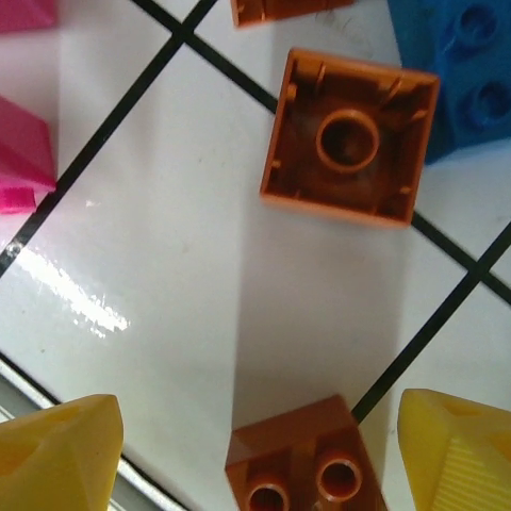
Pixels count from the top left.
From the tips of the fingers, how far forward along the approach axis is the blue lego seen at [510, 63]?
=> around 3.1 cm
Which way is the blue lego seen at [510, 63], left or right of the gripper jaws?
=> right
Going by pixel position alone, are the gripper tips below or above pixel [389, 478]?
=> above
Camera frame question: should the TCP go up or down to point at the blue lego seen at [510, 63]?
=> up
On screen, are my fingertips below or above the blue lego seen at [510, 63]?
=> below
